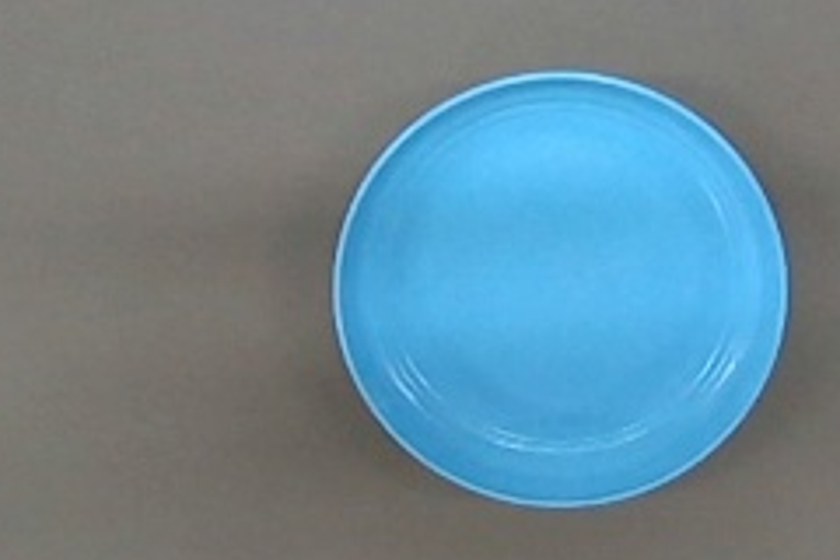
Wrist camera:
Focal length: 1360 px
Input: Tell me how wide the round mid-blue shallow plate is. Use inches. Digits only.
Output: 7.7
